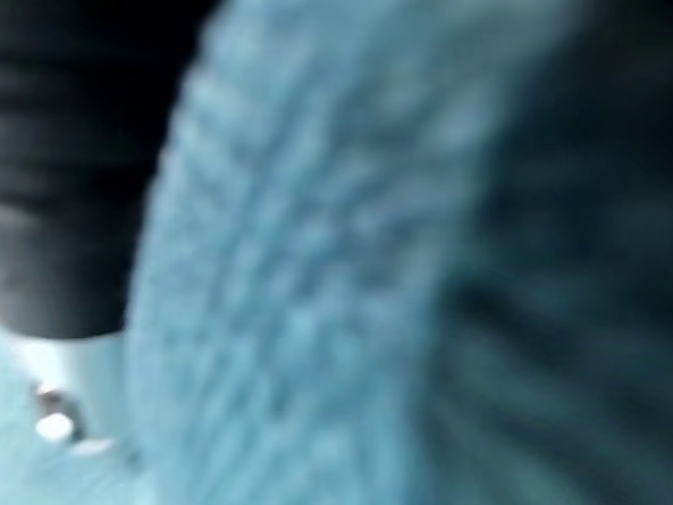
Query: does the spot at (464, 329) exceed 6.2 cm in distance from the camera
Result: No
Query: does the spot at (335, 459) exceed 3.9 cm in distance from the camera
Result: Yes
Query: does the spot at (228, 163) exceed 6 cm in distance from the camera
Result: Yes
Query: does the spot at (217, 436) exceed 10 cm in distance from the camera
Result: No
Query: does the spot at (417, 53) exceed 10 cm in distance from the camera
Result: No
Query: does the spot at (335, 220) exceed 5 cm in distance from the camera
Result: Yes
